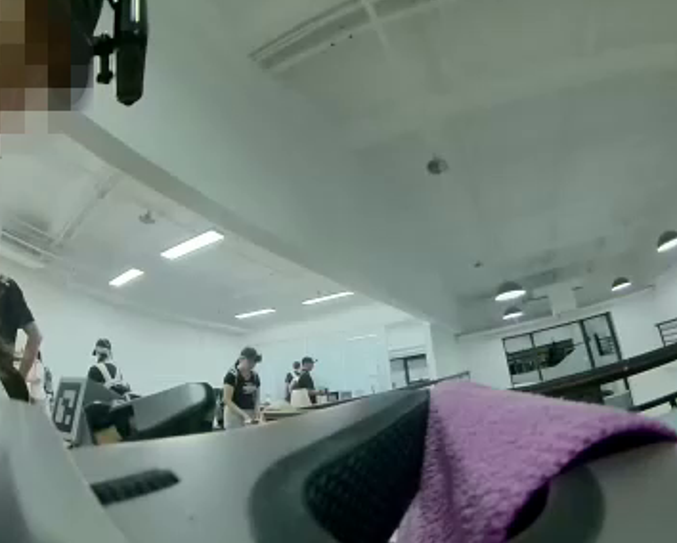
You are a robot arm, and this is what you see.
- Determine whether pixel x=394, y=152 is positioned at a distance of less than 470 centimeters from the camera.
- yes
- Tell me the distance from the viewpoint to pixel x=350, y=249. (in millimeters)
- 2963 millimeters
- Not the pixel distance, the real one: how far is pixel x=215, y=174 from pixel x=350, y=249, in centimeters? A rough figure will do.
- 154 centimeters
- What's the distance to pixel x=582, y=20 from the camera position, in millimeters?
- 1318 millimeters
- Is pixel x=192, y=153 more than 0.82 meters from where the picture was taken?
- yes
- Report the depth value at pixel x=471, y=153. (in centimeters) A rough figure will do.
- 301 centimeters
